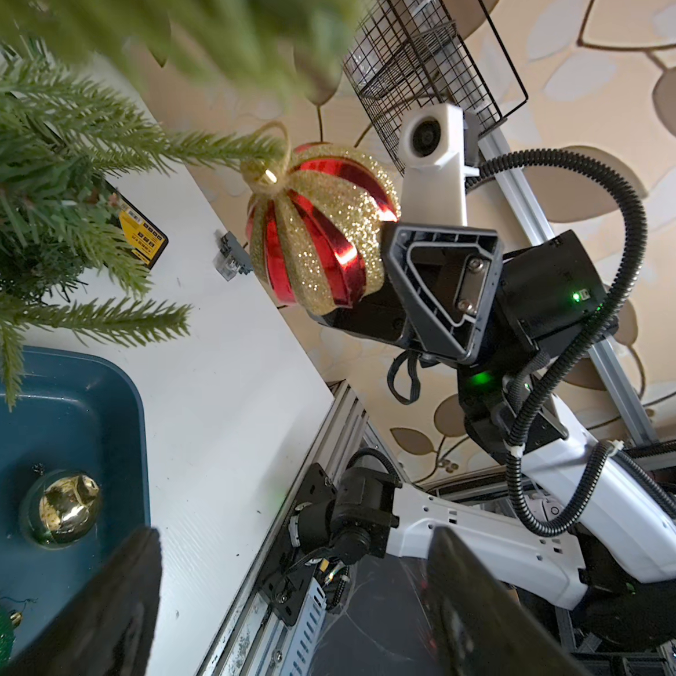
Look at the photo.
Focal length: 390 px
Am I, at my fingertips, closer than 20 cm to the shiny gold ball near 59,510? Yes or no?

No

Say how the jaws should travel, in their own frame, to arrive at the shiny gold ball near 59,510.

Left by 18.3 cm, down by 16.6 cm, forward by 14.6 cm

